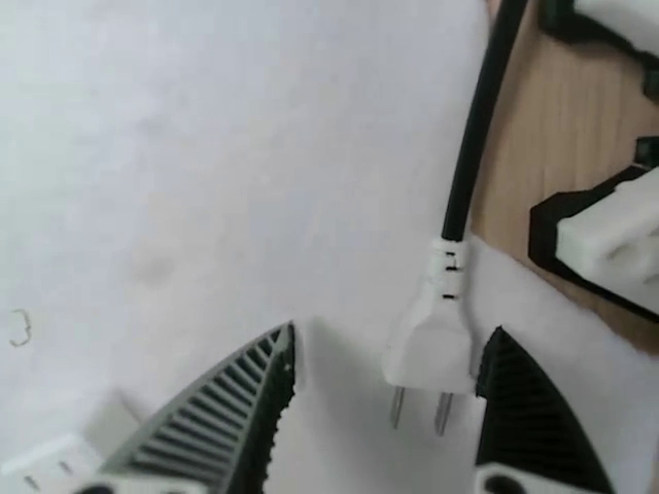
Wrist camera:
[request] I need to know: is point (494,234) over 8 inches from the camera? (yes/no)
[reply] No.
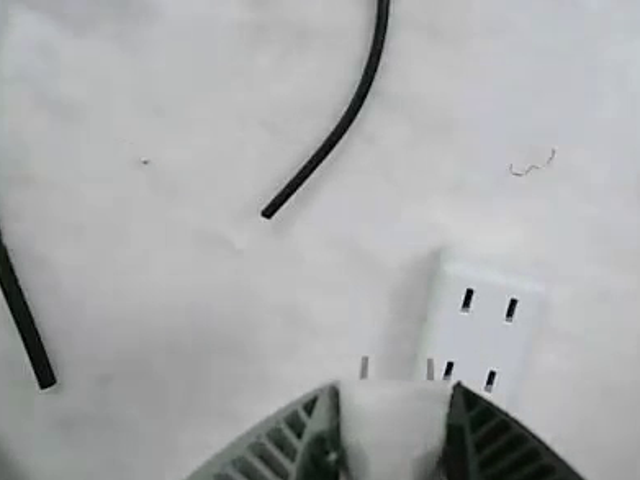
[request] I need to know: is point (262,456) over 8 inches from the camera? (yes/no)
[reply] No.
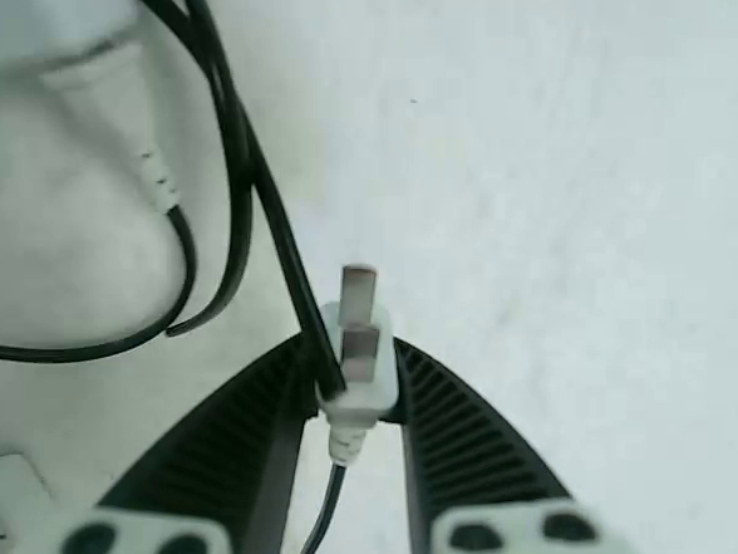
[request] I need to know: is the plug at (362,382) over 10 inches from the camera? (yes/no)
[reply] No.
